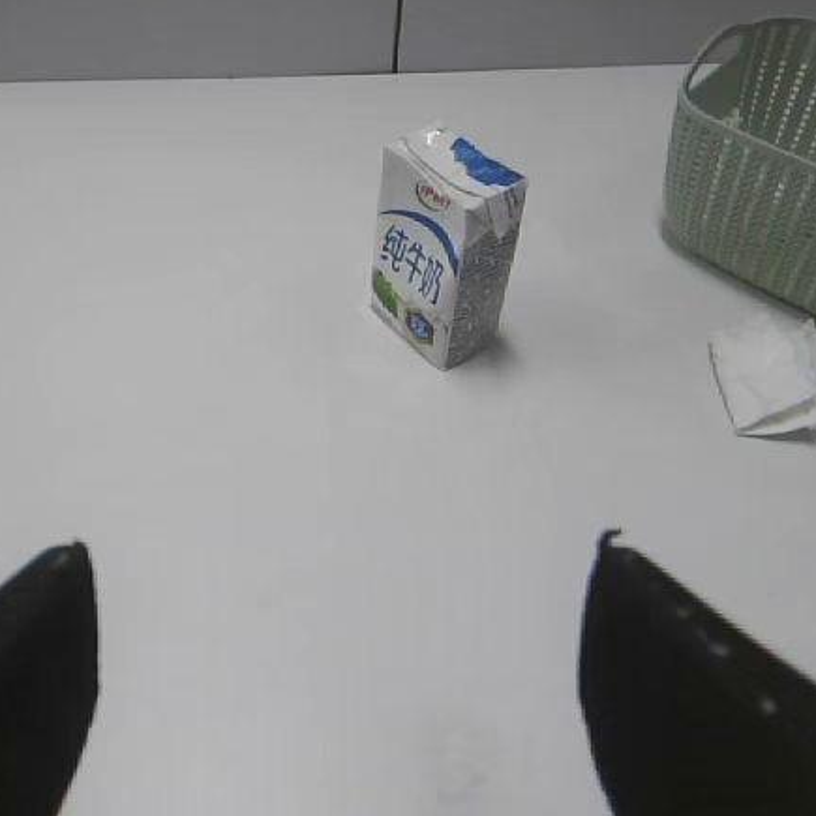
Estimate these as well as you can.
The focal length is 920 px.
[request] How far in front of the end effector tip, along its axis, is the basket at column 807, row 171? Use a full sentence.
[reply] For the fingertips to be even with the basket at column 807, row 171, the arm must advance 35.9 cm.
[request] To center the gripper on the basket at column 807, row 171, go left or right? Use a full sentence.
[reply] Relative to the end effector, the basket at column 807, row 171 falls on the right.
